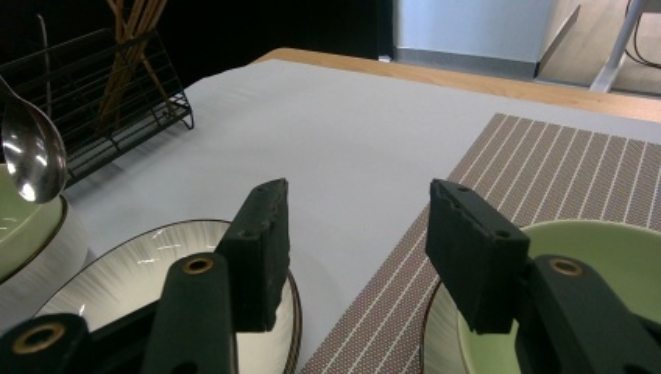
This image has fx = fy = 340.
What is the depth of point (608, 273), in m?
0.169
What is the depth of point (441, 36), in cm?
175.1
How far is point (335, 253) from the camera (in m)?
0.267
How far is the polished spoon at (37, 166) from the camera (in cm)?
16.3
